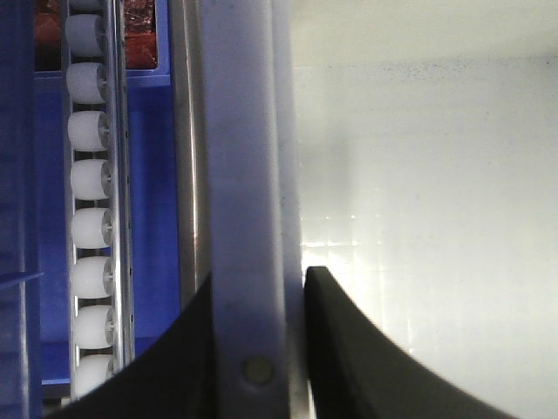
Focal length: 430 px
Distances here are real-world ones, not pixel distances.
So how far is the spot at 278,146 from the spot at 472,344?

About 0.273 m

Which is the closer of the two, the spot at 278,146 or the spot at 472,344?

The spot at 278,146

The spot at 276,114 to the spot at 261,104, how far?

About 0.005 m

